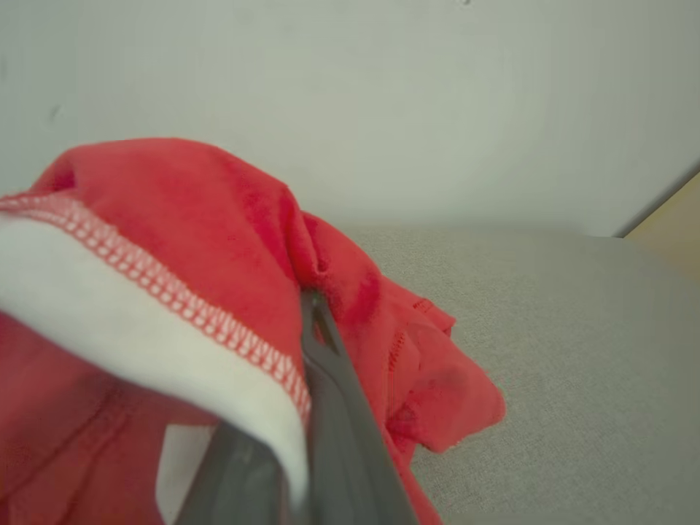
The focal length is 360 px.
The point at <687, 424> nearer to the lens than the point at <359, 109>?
yes
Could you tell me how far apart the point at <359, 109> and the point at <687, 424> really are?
39.7cm
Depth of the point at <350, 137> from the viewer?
41.3cm
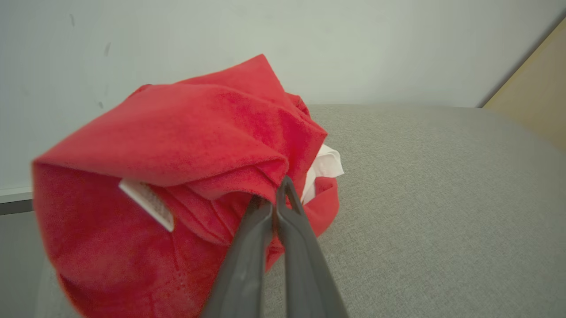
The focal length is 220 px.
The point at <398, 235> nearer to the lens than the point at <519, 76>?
yes
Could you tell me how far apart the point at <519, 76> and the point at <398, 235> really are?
83.1cm
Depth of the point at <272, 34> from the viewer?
34.8cm
